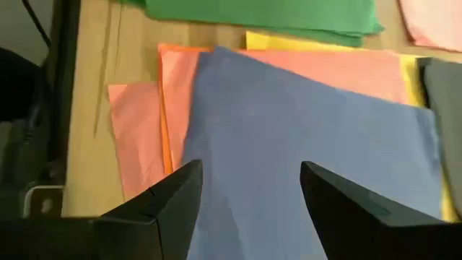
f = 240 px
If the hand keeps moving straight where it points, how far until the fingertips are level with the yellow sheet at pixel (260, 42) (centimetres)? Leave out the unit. 17.3
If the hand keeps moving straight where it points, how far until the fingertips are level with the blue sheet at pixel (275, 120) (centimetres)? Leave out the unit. 12.8
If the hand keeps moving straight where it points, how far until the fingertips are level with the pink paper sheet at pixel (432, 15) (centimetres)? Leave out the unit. 29.5
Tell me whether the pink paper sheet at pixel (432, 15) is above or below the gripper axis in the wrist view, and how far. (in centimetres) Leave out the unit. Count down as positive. -9.6
